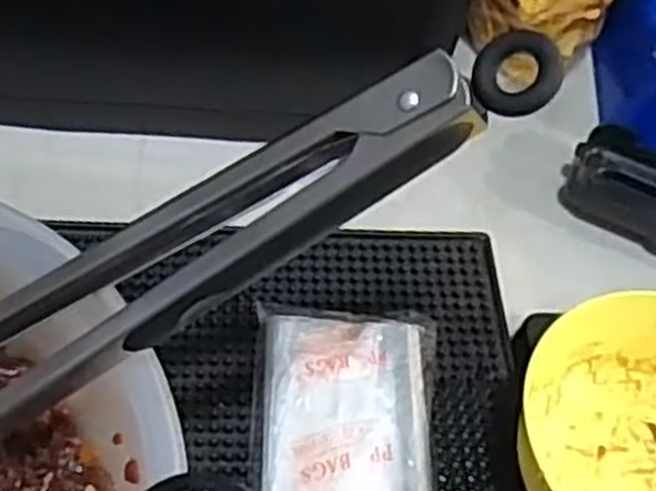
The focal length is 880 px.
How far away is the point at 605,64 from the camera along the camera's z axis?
20.64 inches

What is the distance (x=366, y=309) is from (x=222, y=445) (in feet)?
0.32

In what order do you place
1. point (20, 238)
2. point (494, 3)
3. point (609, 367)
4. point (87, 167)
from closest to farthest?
point (20, 238)
point (609, 367)
point (87, 167)
point (494, 3)

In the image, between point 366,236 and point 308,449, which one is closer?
point 308,449

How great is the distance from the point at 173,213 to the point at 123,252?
0.83 inches

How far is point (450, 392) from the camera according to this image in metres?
0.41

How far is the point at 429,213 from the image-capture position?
464 millimetres

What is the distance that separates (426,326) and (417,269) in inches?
1.63

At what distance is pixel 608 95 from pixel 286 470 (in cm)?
29.5

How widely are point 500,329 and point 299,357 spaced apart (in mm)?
102

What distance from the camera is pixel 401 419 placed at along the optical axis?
15.29 inches

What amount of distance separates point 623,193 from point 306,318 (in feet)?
0.63

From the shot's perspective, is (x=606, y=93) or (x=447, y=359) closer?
(x=447, y=359)

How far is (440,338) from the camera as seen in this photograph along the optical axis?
16.83 inches

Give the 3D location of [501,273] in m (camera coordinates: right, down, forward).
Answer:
(0.085, 0.014, 0.452)

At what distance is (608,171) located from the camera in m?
0.49

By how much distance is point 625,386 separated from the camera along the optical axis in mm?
404

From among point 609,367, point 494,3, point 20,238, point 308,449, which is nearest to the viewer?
point 20,238

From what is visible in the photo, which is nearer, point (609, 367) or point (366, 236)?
point (609, 367)

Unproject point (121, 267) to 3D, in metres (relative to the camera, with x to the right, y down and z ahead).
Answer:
(-0.064, 0.007, 0.269)

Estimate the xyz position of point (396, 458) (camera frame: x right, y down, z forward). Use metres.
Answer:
(0.028, 0.088, 0.373)

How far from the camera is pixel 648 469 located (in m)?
0.38

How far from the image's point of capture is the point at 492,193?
482 millimetres
